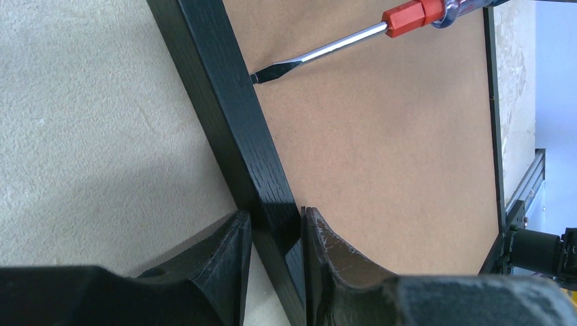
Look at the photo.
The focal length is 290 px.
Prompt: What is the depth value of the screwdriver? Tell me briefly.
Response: 4.9 inches from the camera.

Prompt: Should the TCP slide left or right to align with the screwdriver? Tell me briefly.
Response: Hmm, right.

